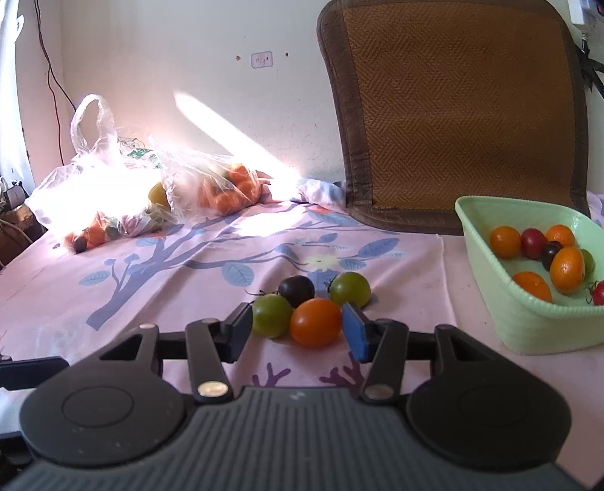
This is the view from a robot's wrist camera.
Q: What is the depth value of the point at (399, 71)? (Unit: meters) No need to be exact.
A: About 0.29 meters.
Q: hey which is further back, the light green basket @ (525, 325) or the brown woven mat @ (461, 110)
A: The brown woven mat.
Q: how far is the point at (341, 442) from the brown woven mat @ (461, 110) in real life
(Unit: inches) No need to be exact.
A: About 15 inches.
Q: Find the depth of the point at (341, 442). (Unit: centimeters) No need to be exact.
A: About 4 centimeters.
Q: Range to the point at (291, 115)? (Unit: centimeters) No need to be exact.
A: About 38 centimeters.
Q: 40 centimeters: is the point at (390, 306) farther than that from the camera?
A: No.
